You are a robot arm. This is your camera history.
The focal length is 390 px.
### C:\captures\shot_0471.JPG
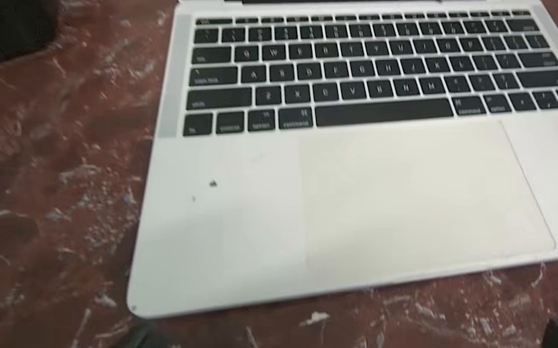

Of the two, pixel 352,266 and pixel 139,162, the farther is pixel 139,162.
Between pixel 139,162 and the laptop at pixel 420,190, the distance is 7 inches.
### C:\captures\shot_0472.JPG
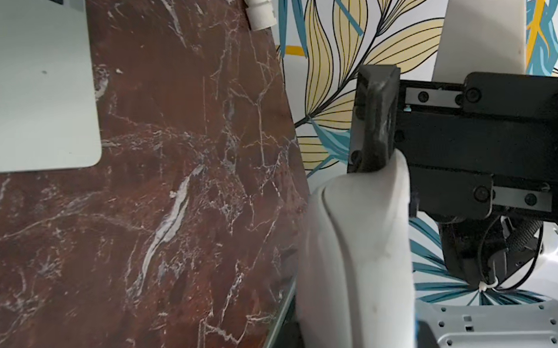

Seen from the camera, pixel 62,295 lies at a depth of 10 inches.
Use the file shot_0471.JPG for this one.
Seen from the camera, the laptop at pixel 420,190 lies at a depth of 9 inches.
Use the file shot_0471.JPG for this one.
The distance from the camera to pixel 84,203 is 10 inches.
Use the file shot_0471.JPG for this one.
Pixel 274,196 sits 9 inches from the camera.
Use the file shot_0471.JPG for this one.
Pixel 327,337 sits 8 inches from the camera.
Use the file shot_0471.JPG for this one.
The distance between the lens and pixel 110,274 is 9 inches.
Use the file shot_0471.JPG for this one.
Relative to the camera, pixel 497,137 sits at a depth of 9 inches.
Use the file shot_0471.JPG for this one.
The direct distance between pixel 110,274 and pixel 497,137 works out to 9 inches.
